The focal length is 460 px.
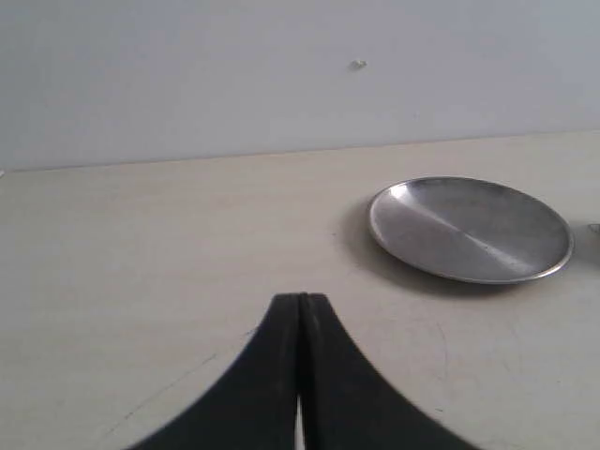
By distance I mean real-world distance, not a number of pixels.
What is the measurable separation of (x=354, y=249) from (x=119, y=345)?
9.38 inches

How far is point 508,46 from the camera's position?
2.110ft

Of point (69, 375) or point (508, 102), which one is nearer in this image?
point (69, 375)

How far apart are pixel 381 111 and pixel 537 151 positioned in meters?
0.234

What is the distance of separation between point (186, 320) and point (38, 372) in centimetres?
11.4

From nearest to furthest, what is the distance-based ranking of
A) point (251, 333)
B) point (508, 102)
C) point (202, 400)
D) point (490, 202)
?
point (202, 400) < point (251, 333) < point (490, 202) < point (508, 102)

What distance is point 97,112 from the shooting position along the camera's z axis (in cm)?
63.3

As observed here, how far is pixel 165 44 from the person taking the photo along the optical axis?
1.945 feet

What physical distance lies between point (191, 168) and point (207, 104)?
0.308 ft

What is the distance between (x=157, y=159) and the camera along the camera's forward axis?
683mm

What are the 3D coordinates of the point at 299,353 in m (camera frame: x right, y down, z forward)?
(0.000, 0.031, 0.096)

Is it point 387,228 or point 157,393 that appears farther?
point 387,228

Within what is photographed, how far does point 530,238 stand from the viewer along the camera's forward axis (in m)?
0.479

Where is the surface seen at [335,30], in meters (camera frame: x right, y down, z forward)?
(0.048, -0.227, 0.606)

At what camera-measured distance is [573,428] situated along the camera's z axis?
11.87 inches

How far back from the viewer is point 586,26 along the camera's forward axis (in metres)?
0.638

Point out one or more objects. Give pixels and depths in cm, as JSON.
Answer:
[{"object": "plate", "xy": [554, 262], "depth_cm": 42.7}]

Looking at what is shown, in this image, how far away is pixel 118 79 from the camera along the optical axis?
612mm
